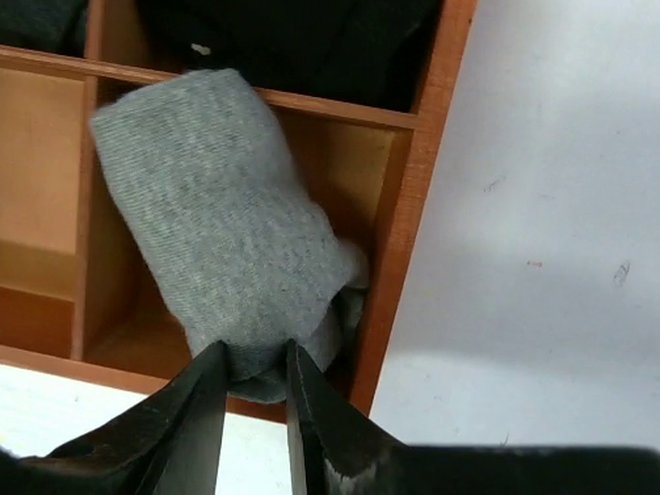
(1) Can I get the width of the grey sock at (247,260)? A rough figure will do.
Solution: ~4 centimeters
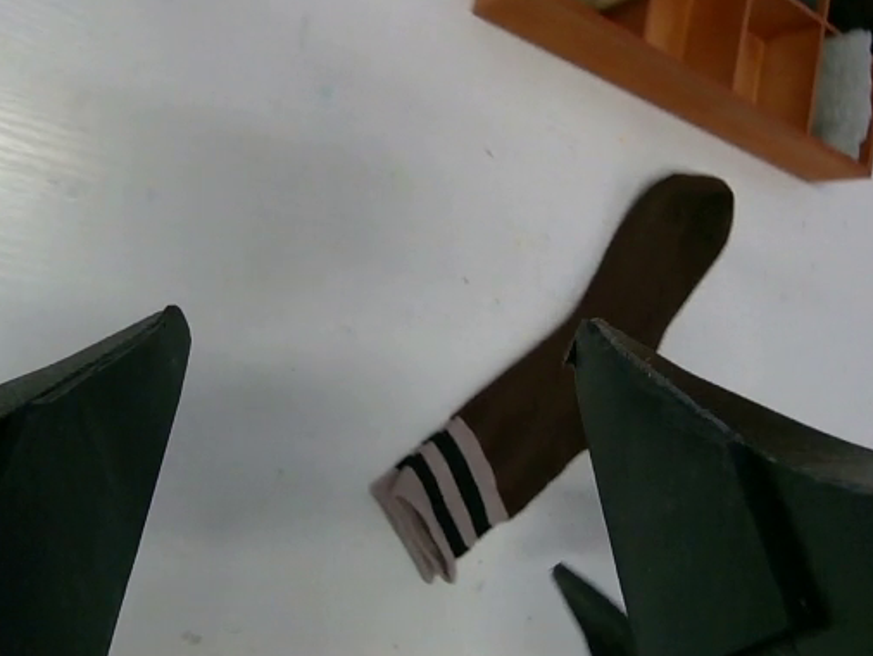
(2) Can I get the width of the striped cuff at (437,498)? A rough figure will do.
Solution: ~6 centimeters
